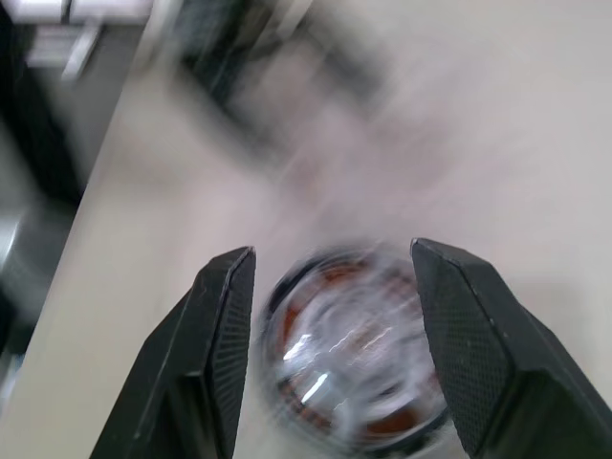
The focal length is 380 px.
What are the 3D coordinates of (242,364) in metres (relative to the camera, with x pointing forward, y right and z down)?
(0.078, -0.012, 0.028)

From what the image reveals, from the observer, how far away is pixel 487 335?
0.209ft

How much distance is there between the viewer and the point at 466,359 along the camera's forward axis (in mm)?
70

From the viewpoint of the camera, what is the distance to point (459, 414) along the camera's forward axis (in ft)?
0.24

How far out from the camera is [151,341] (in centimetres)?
6.5

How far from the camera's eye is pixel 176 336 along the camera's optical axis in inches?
2.55

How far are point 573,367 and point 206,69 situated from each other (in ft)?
0.63

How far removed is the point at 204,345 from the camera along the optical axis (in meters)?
0.06

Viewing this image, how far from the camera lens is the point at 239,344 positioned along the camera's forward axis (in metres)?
0.08

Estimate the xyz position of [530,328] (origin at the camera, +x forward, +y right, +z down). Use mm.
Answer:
(63, 39, 17)

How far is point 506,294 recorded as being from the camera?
6.9 centimetres

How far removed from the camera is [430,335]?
0.09 m

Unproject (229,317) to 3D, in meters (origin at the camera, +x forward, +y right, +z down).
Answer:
(0.072, -0.013, 0.017)
